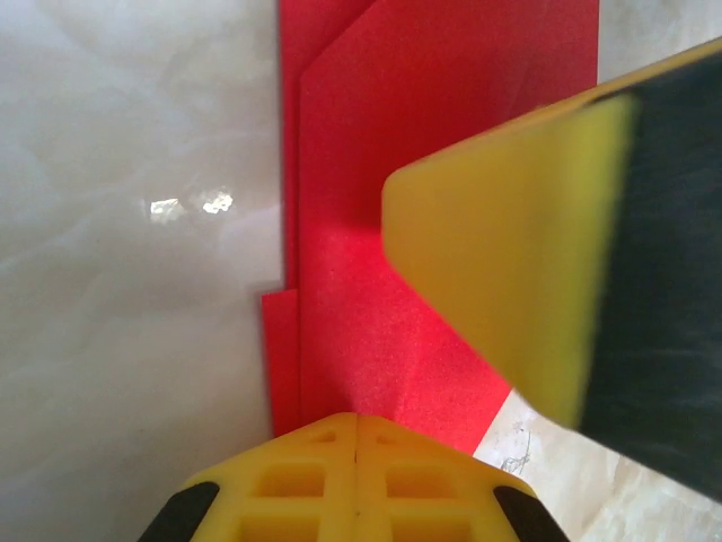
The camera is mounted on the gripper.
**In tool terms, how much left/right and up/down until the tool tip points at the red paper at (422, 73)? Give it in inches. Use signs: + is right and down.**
[0.5, -2.7]

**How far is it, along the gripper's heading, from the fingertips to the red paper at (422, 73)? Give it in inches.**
1.2

